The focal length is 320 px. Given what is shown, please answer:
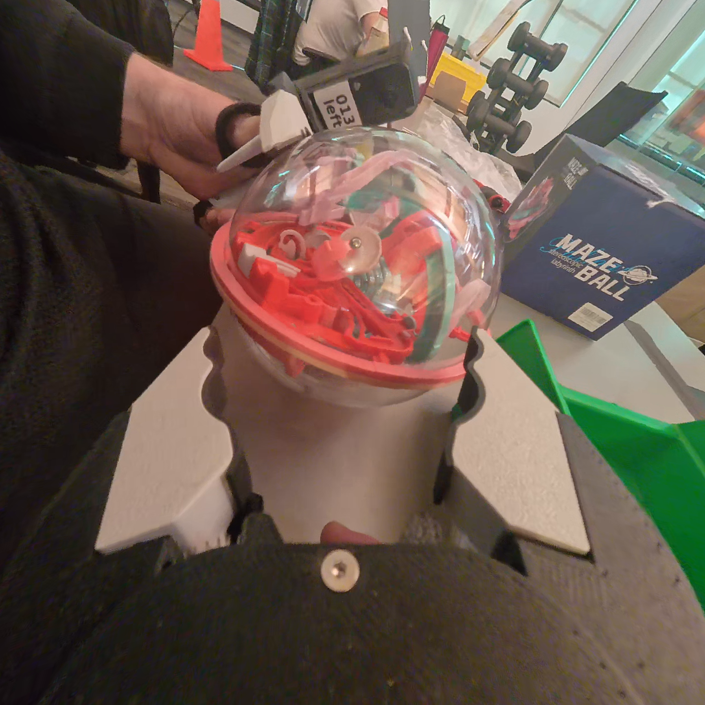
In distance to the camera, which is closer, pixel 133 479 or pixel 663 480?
pixel 133 479

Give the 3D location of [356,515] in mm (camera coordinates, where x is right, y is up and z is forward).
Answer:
(2, -96, 188)

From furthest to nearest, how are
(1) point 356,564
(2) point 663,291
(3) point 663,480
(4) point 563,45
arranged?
(4) point 563,45, (2) point 663,291, (3) point 663,480, (1) point 356,564

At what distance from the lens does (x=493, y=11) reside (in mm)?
3581

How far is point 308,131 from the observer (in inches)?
7.69

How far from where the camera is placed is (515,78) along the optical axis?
0.905 m

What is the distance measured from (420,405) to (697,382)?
517 millimetres

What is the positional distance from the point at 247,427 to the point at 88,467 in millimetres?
130

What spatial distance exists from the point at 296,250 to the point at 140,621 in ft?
0.387

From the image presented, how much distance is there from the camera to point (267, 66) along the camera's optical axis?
5.156 ft

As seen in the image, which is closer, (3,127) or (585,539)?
(585,539)

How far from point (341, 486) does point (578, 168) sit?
0.416 m

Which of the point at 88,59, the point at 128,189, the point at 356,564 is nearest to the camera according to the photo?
the point at 356,564

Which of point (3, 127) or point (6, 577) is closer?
point (6, 577)

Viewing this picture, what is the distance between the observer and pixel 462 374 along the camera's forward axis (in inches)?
5.31

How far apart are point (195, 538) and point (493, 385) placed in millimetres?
84

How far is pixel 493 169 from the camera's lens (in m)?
0.781

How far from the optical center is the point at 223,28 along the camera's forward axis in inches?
130.43

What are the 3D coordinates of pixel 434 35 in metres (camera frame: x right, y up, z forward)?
(0.278, 1.083, 1.089)

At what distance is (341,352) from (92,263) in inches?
8.08

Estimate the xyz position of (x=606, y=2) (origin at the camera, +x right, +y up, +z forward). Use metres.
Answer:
(2.738, 3.791, 3.505)

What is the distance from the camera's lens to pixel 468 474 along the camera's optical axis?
69 millimetres

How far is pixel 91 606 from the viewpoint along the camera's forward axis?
4.7 centimetres
